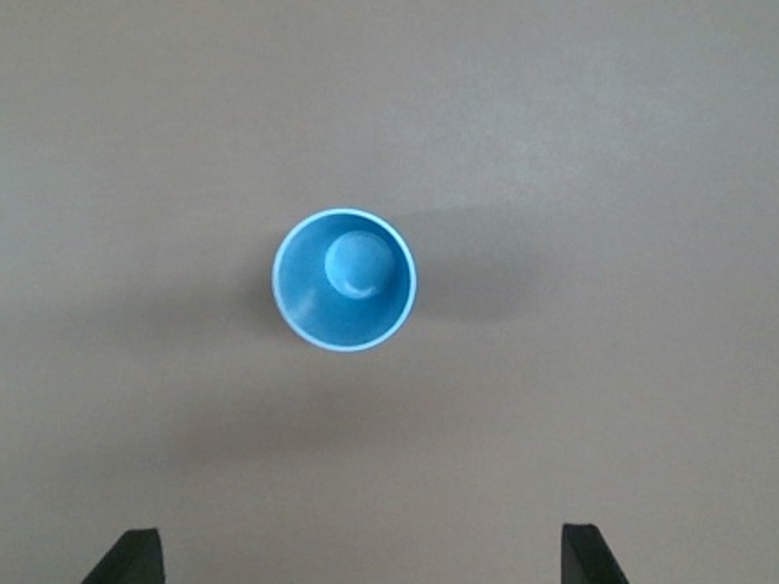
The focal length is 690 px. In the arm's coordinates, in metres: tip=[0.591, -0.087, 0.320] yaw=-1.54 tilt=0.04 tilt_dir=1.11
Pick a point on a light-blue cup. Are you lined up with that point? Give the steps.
Light-blue cup: pixel (342, 266)
Where the gripper would land: (405, 327)
Error right in the image ≈ -0.044 m
Error up in the image ≈ 0.043 m
Image right, in the arm's axes = (cos(yaw), sin(yaw)) = (cos(-1.54), sin(-1.54)) = (0.031, -1.000)
Image up, in the arm's axes = (-sin(yaw), cos(yaw)) = (1.000, 0.031)
Move = error right · image right + error up · image up = -0.044 · (0.031, -1.000) + 0.043 · (1.000, 0.031) = (0.042, 0.045) m
Goal = tip + move = (0.591, -0.087) + (0.042, 0.045) = (0.633, -0.042) m
Length of the move = √(0.042² + 0.045²) = 0.062 m
Lined up (within 0.02 m)? 0.062 ≥ 0.02, so no
